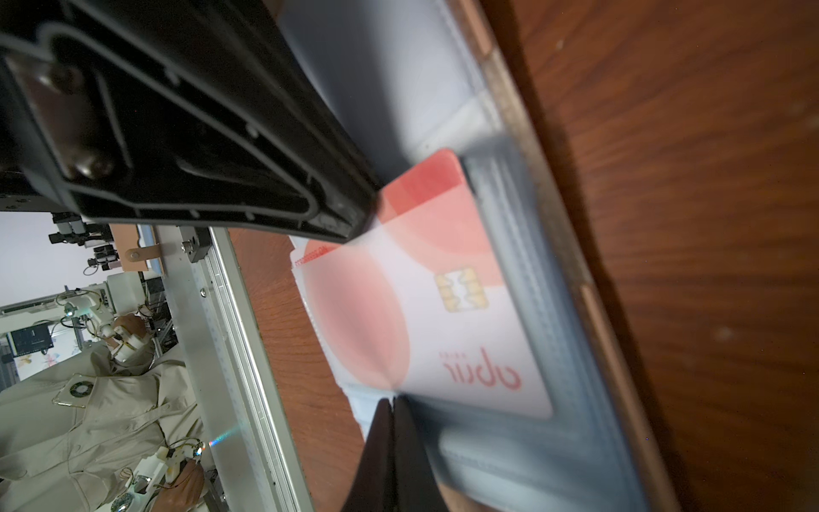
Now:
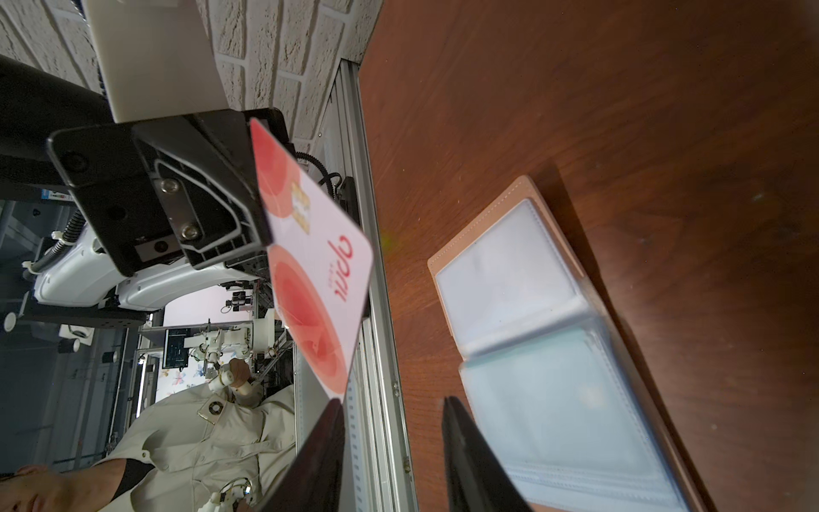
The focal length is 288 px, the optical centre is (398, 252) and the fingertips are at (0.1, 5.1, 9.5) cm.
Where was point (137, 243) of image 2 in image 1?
out of view
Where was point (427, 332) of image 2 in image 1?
[267, 250]
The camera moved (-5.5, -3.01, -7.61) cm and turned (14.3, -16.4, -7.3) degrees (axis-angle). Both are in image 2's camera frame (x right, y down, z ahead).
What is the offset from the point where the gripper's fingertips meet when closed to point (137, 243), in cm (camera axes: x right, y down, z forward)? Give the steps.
Match in image 1: out of view, so can't triangulate
Depth ~ 15.6 cm
Right of the camera = (x - centre x) * depth / focal length = (137 - 398) * 15.6 / 288 = -14.1 cm
Down from the camera = (y - centre y) * depth / focal length = (243 - 252) * 15.6 / 288 = -0.5 cm
Offset = (right, down, depth) - fingertips = (-14.1, -0.5, 15.6) - (0.1, 5.1, 9.5) = (-14.2, -5.6, 6.1) cm
Between the fingers? no
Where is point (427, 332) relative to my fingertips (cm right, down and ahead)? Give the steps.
Match in image 1: (267, 250)
Lens distortion: small
With the camera's turn undone = (267, 250) rotated by (-14.3, 16.4, 7.3) degrees = (352, 310)
Disparity in x = 352 - 427 = -75 px
Pixels from centre = 352 - 398 = -46 px
Depth = (focal length * move right - pixels from centre * move ahead) / disparity = (288 * (-5.5) - (-46) * (-7.61)) / (-75) = (-1584 - 350.06) / (-75) = -1934.06 / (-75) = 25.8 cm
Right of the camera ~ 2.6 cm
Down from the camera ~ 6.6 cm
Offset = (right, down, depth) - fingertips = (2.6, 6.6, 25.8) - (0.1, 5.1, 9.5) = (2.5, 1.5, 16.3) cm
Between the fingers? no
